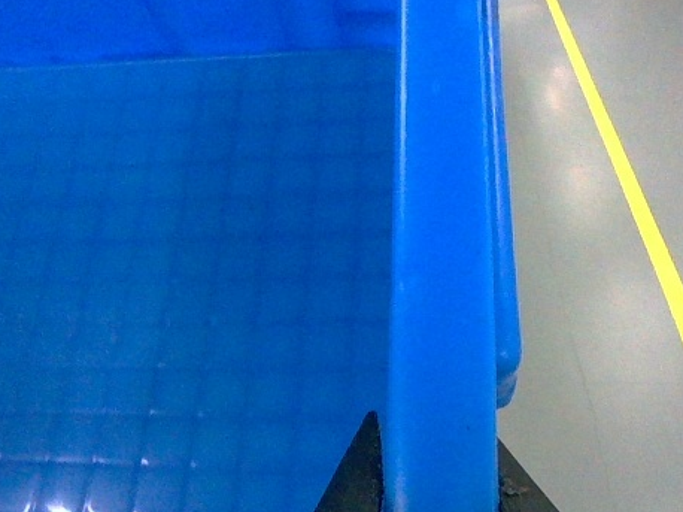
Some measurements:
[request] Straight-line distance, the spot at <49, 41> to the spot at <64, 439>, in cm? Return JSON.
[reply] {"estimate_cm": 20.5}
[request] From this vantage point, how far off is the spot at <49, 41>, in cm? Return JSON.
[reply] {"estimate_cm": 32.2}
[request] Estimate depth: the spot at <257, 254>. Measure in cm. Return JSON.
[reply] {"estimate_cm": 27.6}
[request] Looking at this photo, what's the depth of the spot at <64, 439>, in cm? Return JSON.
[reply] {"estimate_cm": 25.2}
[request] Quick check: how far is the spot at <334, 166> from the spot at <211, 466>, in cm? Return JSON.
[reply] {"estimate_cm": 14.6}
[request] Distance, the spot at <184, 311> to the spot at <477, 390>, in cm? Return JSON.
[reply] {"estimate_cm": 21.0}
